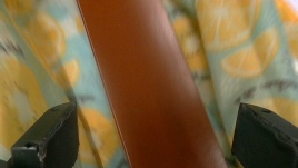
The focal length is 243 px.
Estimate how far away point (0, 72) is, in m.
0.106
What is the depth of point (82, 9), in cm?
13.7
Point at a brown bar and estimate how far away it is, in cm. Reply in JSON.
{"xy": [158, 113], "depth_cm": 12.8}
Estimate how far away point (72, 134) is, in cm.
9.5
